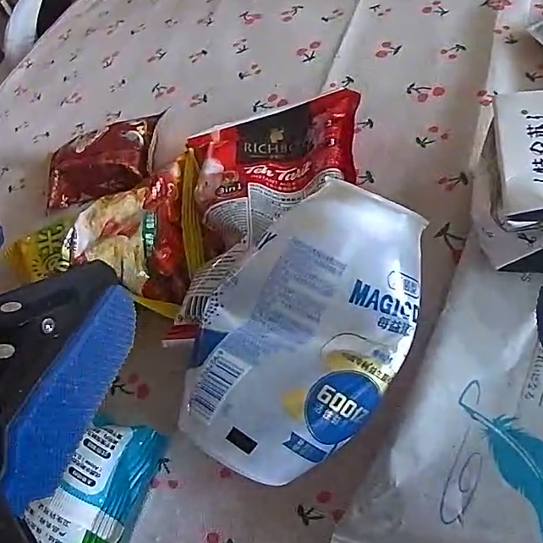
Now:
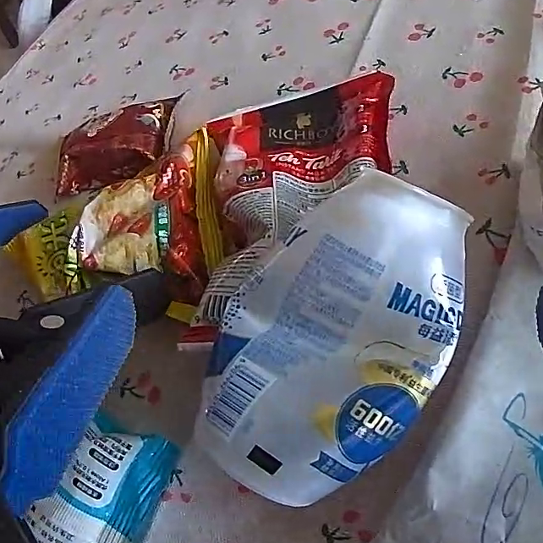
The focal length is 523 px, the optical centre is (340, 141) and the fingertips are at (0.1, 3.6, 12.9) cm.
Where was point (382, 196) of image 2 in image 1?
[344, 203]
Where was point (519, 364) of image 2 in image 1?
[474, 353]
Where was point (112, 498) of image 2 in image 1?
[105, 485]
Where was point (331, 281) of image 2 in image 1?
[297, 280]
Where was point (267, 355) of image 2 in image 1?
[242, 347]
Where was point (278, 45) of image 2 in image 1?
[254, 63]
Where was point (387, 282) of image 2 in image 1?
[348, 280]
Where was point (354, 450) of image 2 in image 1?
[323, 432]
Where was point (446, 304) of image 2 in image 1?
[402, 299]
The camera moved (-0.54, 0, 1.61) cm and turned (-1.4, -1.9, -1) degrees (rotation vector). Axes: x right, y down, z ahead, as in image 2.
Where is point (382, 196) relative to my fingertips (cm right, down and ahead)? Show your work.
Same point in image 1: (344, 203)
Lens distortion: small
Without the rotation = (344, 203) rotated by (1.4, 1.9, 1) degrees = (360, 190)
Shift in x = 360 - 382 = -22 px
Pixels from centre = 360 - 340 = 20 px
Depth = (focal length × move right - pixels from centre × move ahead) / shift = (523 × (-0.54) - 20 × 1.61) / (-22) = (-282.42 - 32.2) / (-22) = -314.62 / (-22) = 14.3 cm
Right of the camera = (x - centre x) × depth / focal length = (382 - 340) × 14.3 / 523 = 1.1 cm
Down from the camera = (y - centre y) × depth / focal length = (196 - 141) × 14.3 / 523 = 1.5 cm
Offset = (right, down, depth) - fingertips = (1.1, 1.5, 14.3) - (0.1, 3.6, 12.9) = (1.0, -2.1, 1.4) cm
If I closed now, would that point be between the fingertips? no
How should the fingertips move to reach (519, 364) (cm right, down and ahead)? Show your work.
Same point in image 1: (474, 353)
Lens distortion: too large to triangulate
Estimated depth ≈ 12.5 cm
Right of the camera ≈ 4.8 cm
Down from the camera ≈ 6.0 cm
Offset = (right, down, depth) - fingertips = (4.8, 6.0, 12.5) - (0.1, 3.6, 12.9) = (4.7, 2.4, -0.4) cm
If I closed now, would that point be between the fingertips? no
